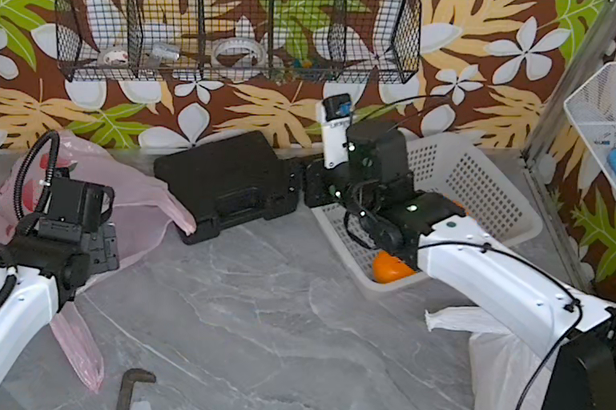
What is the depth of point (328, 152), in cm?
76.9
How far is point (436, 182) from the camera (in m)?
1.16
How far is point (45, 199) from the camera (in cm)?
67.8
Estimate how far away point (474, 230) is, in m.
0.60
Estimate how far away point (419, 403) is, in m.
0.90
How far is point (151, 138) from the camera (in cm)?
124.0
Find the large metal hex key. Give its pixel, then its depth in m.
(130, 377), 0.914 m
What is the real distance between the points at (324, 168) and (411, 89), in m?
0.47
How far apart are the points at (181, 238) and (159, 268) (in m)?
0.07
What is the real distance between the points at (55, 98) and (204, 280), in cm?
47.6
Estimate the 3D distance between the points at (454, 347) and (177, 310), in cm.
46.1
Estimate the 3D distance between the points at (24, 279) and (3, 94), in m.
0.69
